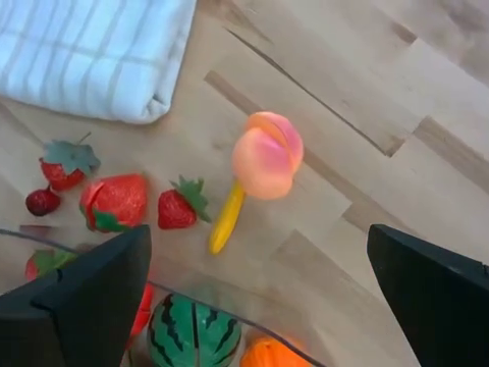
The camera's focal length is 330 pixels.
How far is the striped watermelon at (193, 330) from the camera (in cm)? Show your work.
True size ≈ 6.0 cm
Edge pixels: (149, 330), (241, 330)
Size in pixels = 241 − 149 = 92 px
Depth = focal length × true size / size in pixels = 330 × 6.0 / 92 = 21.5 cm
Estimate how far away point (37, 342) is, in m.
0.05
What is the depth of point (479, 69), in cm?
24.9
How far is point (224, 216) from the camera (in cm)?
25.7
